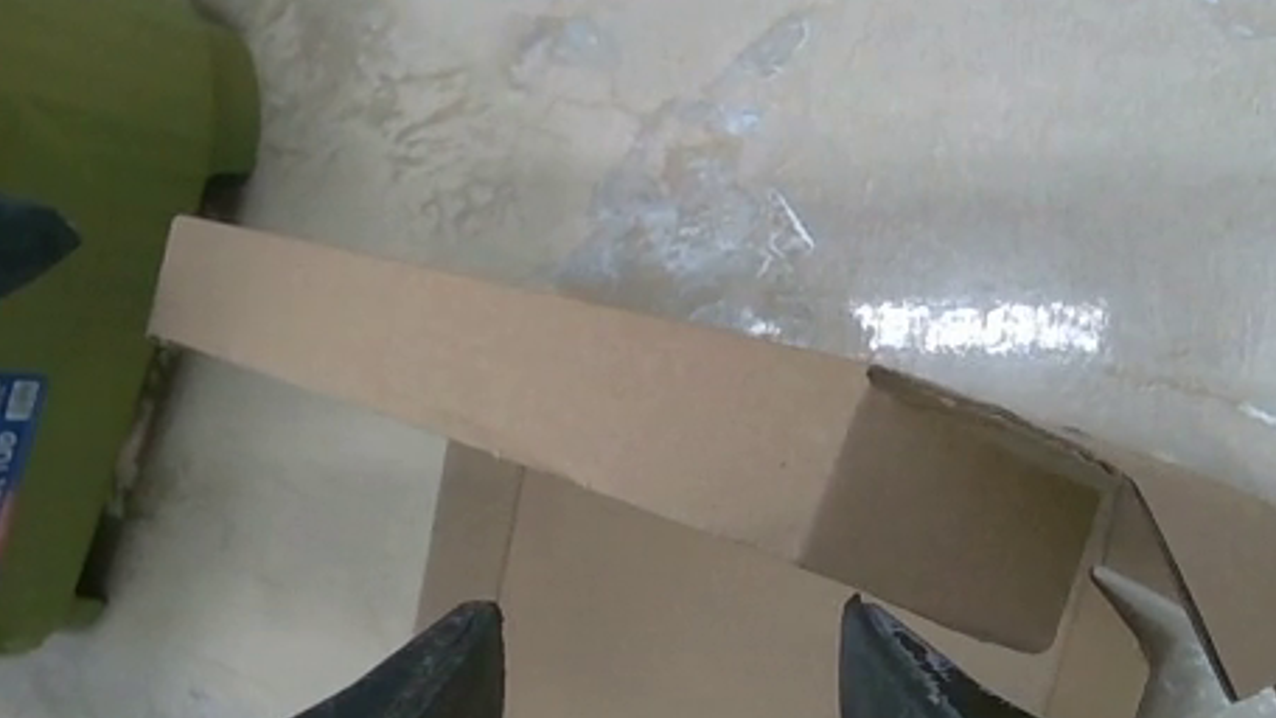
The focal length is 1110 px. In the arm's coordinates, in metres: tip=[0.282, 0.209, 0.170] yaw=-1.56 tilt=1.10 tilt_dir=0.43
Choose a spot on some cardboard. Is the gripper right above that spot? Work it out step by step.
Cardboard: pixel (682, 466)
Going straight down, the gripper lands at: (1062, 598)
Gap right in the image ≈ -0.009 m
Gap up in the image ≈ 0.023 m
Image right, in the arm's axes = (cos(yaw), sin(yaw)) = (cos(-1.56), sin(-1.56)) = (0.011, -1.000)
Image up, in the arm's axes = (-sin(yaw), cos(yaw)) = (1.000, 0.011)
Move = gap right · image right + gap up · image up = -0.009 · (0.011, -1.000) + 0.023 · (1.000, 0.011) = (0.023, 0.009) m
Goal = tip + move = (0.282, 0.209) + (0.023, 0.009) = (0.305, 0.218) m
Distance to move = √(0.023² + 0.009²) = 0.025 m
Lined up (within 0.02 m)? 0.025 ≥ 0.02, so no
